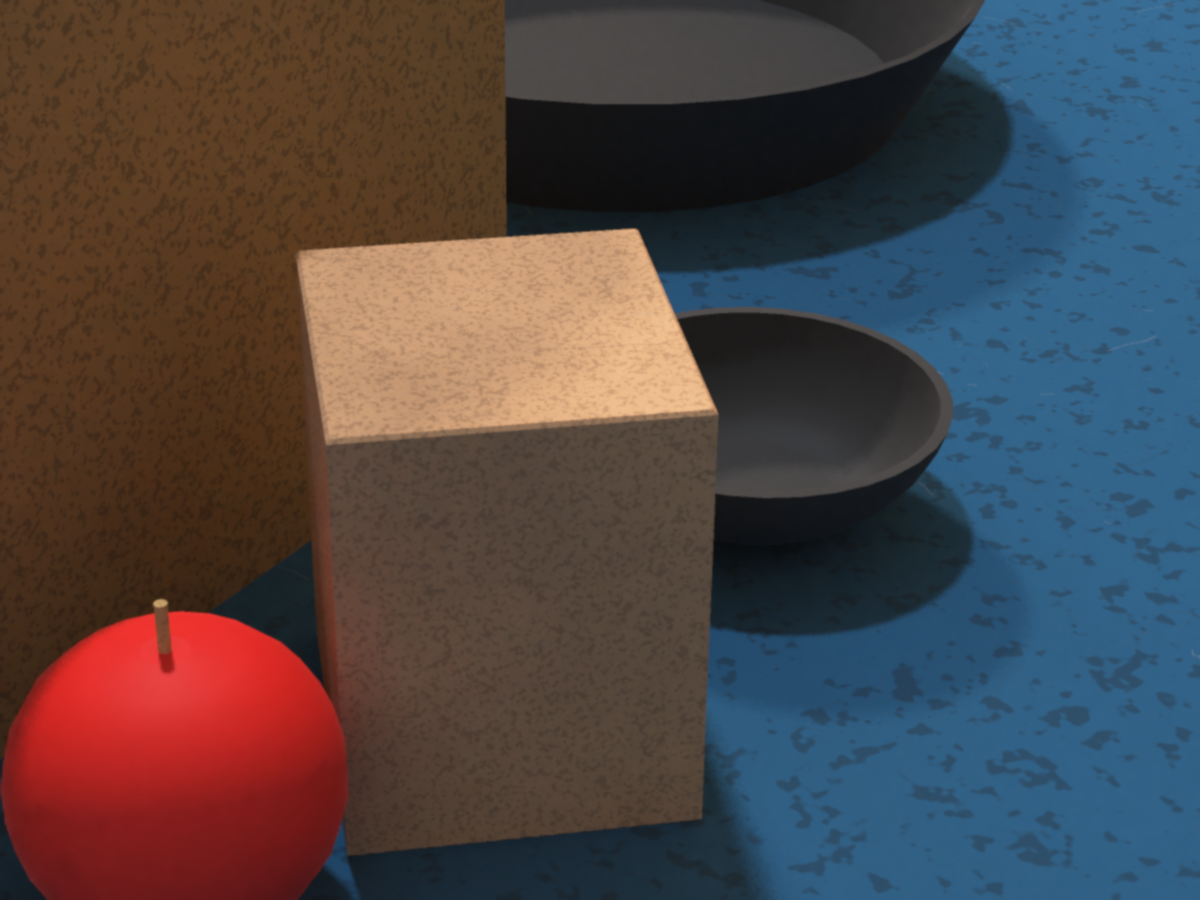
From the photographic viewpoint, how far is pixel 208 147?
1.695ft

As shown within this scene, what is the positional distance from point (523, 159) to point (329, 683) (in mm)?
264

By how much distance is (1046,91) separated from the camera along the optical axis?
2.748 feet

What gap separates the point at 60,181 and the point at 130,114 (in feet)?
0.071

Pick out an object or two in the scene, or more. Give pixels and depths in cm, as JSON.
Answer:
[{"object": "bowl", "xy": [811, 420], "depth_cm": 62.9}]

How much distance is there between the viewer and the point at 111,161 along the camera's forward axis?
493 mm

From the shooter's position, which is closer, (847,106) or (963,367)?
(963,367)

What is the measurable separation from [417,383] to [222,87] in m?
0.094

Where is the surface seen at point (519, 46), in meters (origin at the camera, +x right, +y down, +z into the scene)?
(-0.028, -0.139, 0.856)

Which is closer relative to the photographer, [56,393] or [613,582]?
[613,582]

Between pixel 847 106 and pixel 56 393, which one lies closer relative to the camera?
pixel 56 393

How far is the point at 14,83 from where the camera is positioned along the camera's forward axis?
0.464 m

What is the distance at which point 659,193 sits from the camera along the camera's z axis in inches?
29.28

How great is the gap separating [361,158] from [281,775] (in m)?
0.173

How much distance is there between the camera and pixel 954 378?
664 millimetres

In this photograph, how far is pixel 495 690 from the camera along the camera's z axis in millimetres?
476

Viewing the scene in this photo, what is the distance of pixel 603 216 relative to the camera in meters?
0.748

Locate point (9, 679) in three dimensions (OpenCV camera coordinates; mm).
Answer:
(-122, 47, 512)
